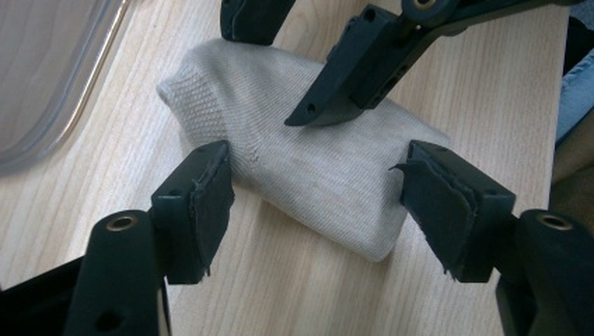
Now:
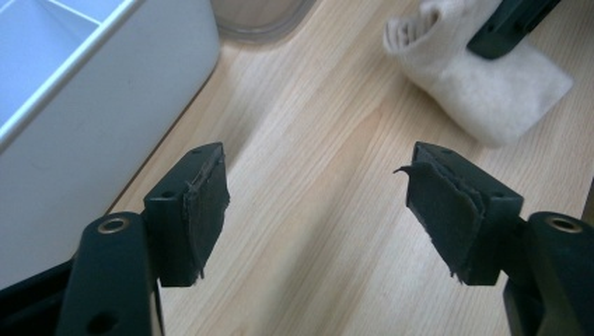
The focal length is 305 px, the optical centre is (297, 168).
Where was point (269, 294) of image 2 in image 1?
out of view
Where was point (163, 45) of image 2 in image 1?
out of view
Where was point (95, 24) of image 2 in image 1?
out of view
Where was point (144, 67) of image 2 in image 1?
out of view
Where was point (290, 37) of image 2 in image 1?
[70, 143]
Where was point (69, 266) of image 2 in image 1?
on the gripper
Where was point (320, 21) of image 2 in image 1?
[111, 104]
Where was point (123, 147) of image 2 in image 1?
out of view
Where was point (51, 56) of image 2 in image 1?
out of view
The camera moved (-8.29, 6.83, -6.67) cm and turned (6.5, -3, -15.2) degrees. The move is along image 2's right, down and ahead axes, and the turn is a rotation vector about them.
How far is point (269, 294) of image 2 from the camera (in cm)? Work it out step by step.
Same point in image 1: out of view, so can't triangulate
Estimated depth: about 15.1 cm
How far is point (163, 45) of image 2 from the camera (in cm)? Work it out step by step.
Same point in image 1: out of view, so can't triangulate
Estimated depth: about 13.8 cm
